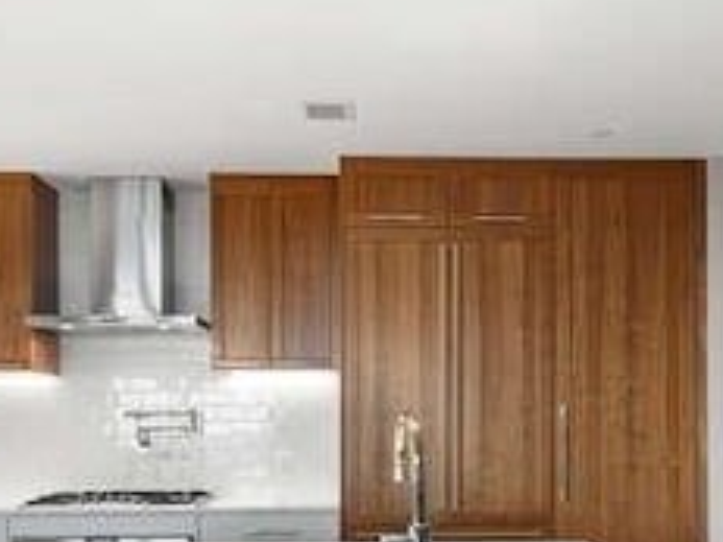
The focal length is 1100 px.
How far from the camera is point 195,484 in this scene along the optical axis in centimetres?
540

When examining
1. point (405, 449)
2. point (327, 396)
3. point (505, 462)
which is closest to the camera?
point (405, 449)

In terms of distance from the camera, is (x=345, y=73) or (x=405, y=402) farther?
(x=405, y=402)

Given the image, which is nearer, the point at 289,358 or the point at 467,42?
the point at 467,42

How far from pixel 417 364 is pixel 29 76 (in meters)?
1.89

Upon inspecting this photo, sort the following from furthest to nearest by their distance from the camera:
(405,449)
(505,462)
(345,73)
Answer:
(505,462) > (345,73) > (405,449)

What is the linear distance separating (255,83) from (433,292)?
1.29 metres

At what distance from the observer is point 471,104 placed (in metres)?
4.08

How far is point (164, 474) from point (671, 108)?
2.96 m

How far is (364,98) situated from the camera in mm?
4029

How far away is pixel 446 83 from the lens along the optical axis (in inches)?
151

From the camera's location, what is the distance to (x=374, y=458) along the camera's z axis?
15.1 ft

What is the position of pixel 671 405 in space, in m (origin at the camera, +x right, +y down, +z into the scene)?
(1.34, 0.58, 4.64)

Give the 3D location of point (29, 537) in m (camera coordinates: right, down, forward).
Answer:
(-1.42, 1.15, 4.67)

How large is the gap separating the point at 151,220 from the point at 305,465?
1391 mm

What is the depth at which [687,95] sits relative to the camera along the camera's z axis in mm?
3930

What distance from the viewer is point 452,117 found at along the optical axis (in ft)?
13.9

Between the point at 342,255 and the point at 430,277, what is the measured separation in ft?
1.27

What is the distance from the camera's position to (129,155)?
4.93m

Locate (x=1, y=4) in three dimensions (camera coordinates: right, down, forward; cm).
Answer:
(-99, -72, 320)

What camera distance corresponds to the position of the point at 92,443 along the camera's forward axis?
5459mm

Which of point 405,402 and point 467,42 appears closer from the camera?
point 467,42

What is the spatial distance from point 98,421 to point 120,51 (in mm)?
2439
